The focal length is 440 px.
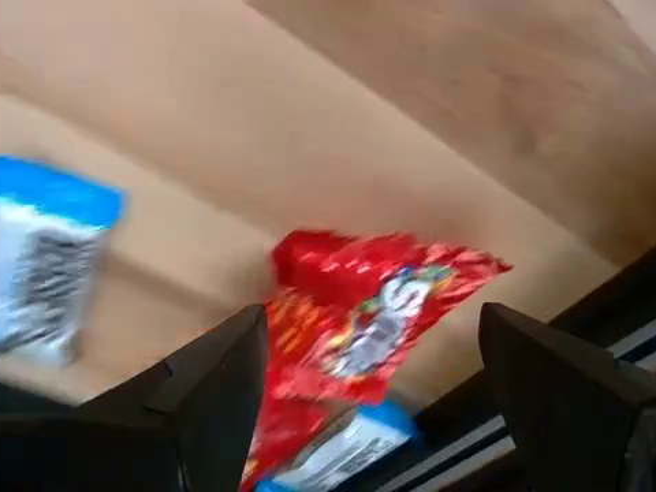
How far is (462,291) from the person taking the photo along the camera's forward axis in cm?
13.4

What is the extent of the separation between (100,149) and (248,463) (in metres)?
0.145

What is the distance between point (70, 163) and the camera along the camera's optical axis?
0.120m

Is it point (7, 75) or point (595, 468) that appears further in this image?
point (7, 75)

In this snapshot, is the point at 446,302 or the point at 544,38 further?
the point at 446,302

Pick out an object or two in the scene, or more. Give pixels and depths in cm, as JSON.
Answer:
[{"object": "red packet", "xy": [362, 321], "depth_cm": 13.6}, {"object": "blue-and-white bar", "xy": [36, 260], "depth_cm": 13.1}]

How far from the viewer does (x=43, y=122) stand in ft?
0.371

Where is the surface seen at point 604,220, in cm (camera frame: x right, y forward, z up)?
(7.9, 12.4, 0.7)

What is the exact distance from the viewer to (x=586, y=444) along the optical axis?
0.218 ft

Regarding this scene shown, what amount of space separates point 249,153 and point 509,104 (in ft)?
0.216

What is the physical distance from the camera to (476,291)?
144mm

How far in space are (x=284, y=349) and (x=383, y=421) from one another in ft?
0.205

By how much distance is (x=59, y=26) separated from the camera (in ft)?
0.325

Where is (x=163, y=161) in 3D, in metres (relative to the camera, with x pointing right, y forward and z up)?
(-0.044, 0.119, 0.022)

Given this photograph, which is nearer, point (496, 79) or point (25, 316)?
point (496, 79)

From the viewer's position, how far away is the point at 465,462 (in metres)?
0.183

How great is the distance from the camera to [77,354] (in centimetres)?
17.2
